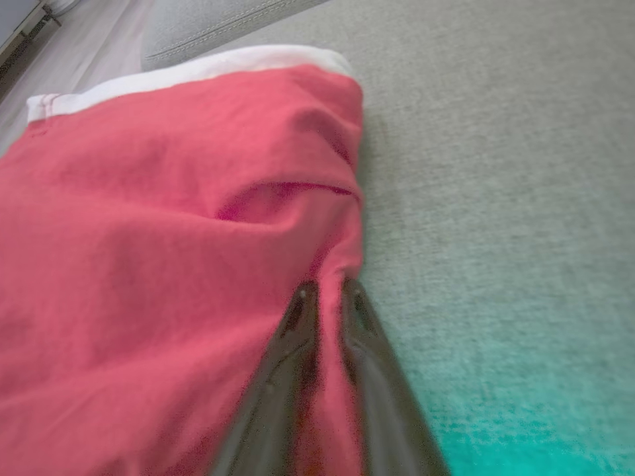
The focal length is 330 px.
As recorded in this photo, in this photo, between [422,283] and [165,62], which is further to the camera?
[165,62]

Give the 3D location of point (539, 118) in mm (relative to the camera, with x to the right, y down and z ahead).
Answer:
(76, -41, 112)

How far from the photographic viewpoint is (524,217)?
0.313 feet

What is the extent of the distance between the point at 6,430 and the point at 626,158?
191mm

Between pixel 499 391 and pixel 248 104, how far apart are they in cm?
10.7

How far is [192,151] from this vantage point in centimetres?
10.0

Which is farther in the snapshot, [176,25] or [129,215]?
[176,25]

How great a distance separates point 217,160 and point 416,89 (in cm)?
9.1

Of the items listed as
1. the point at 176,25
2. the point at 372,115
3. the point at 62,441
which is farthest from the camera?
the point at 176,25

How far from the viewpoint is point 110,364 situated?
8.6 centimetres

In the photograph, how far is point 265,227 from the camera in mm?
93

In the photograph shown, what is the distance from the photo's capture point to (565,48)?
12.6 centimetres

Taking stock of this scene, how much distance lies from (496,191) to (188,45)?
42.6 cm

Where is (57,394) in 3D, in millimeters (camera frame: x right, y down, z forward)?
(-70, 42, 83)

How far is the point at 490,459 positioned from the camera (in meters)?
0.07

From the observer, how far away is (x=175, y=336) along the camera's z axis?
0.09 meters

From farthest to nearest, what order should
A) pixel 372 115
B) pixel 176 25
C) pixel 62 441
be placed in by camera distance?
1. pixel 176 25
2. pixel 372 115
3. pixel 62 441

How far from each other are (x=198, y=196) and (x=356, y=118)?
5.9 cm

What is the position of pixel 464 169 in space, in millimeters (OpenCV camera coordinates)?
(50, -23, 111)

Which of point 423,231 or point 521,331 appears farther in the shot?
point 423,231

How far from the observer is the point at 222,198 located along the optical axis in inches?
3.74

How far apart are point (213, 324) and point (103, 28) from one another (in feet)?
8.30

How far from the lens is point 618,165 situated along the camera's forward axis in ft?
0.31
